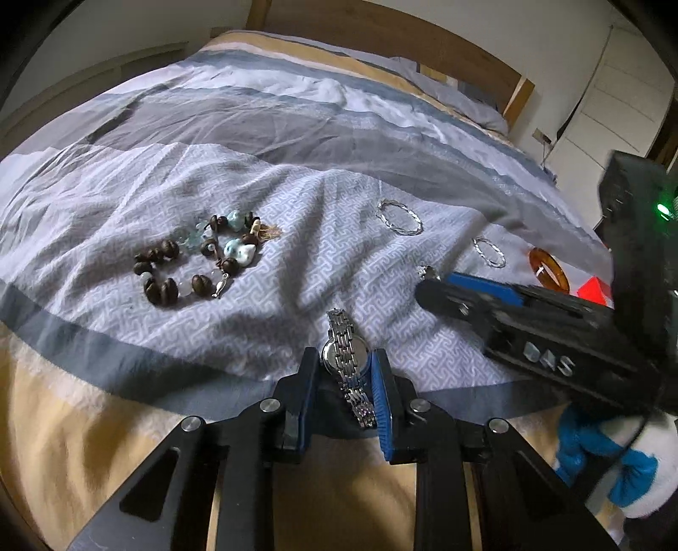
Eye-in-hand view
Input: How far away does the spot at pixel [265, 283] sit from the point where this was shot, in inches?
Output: 4.9 inches
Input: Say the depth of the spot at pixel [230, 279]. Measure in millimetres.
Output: 122 millimetres
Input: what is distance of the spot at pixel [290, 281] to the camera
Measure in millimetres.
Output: 131 millimetres
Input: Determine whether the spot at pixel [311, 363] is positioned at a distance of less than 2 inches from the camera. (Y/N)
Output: N
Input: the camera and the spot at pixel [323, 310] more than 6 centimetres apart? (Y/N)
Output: Y
